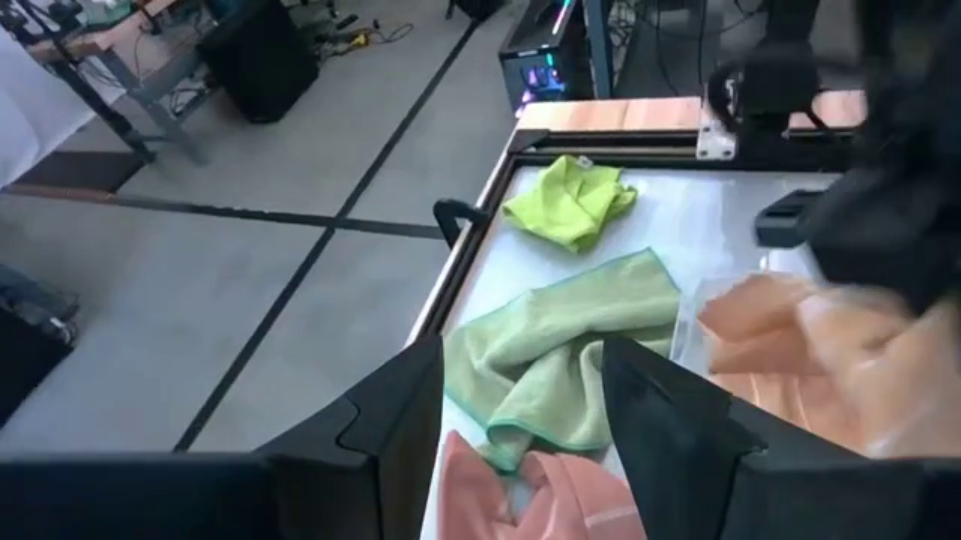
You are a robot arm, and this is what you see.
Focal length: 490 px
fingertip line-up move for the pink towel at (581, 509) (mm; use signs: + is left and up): -72, -273
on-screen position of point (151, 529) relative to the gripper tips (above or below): below
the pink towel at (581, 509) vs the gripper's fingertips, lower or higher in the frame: lower
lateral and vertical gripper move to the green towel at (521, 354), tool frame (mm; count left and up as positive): -31, -215
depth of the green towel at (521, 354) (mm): 545
